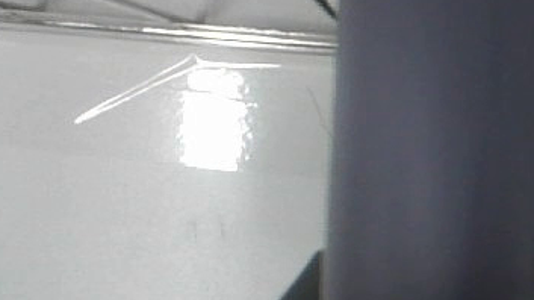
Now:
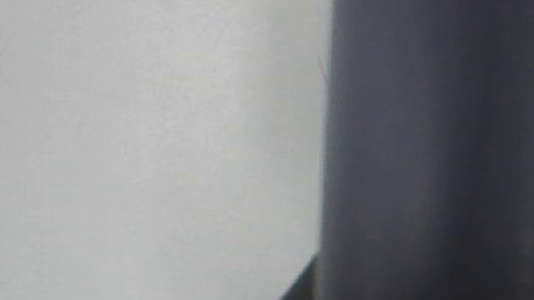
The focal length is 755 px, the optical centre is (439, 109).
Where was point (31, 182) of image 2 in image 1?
out of view
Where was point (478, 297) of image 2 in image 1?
moved
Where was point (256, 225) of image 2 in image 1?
out of view
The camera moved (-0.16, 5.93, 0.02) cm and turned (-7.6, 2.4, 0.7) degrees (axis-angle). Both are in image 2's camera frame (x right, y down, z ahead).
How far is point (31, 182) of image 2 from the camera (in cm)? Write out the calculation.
Same point in image 1: out of view, so can't triangulate
Depth ≈ 19.1 cm
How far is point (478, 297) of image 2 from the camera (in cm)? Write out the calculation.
Same point in image 1: it moved, so can't triangulate
Depth ≈ 9.1 cm
